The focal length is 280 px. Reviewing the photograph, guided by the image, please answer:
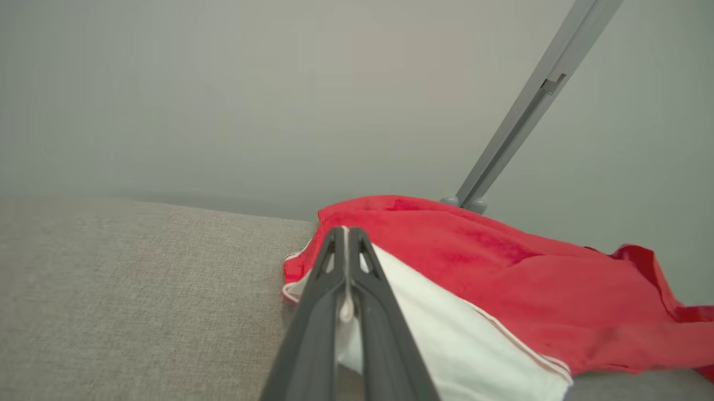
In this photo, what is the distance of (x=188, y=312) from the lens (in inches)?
6.48

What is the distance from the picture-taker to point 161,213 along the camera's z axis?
0.223 meters

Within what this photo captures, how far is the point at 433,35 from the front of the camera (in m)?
0.343

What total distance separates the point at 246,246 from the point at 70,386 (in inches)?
4.79

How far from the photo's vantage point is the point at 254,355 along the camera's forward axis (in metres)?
0.155

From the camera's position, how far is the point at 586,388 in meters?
0.192

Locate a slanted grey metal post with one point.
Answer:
(519, 117)

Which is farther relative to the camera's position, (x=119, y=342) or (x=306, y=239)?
(x=306, y=239)

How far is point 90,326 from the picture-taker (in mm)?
144

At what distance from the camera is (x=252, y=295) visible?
184 mm

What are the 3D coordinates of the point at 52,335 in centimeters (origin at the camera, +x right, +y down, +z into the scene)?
(-16.2, 7.1, 13.5)

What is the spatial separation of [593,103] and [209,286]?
58.0cm

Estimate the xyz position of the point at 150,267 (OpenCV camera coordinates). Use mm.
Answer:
(-138, 44, 181)

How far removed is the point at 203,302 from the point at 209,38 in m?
0.298

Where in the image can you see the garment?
(491, 266)

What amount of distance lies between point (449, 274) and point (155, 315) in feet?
0.642

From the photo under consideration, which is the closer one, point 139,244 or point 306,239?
point 139,244

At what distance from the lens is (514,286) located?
207 millimetres
